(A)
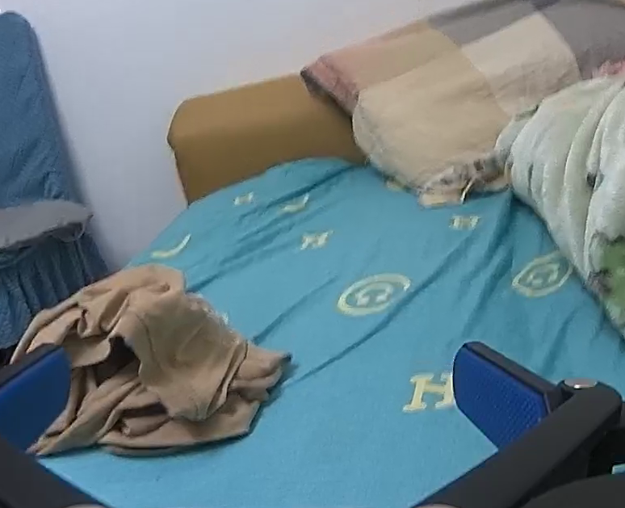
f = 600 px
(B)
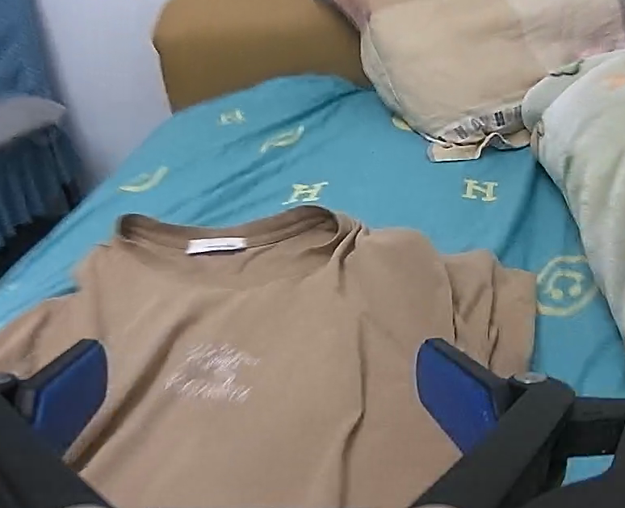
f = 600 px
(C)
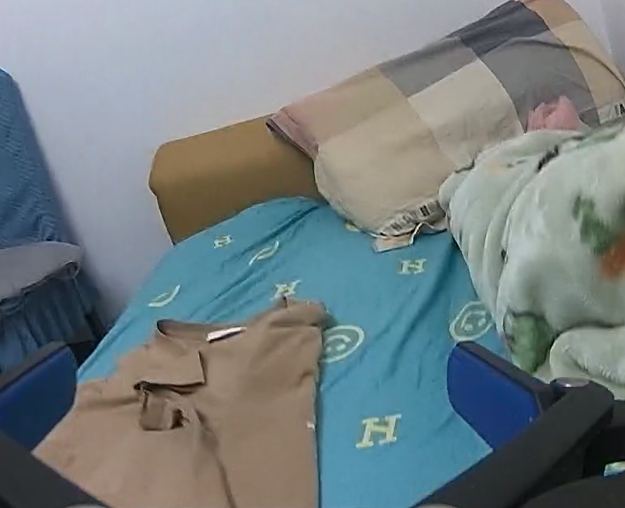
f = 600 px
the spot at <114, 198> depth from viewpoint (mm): 1486
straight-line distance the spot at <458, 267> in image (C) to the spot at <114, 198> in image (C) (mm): 956
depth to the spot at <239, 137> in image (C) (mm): 1287
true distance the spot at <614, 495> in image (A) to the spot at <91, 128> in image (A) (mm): 1446
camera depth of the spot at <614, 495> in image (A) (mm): 61
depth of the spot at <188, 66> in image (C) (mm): 1323
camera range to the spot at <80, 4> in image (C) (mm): 1288
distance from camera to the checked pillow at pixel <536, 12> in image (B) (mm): 742
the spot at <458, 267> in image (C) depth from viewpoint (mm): 885
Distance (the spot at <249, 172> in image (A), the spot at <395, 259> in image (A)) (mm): 548
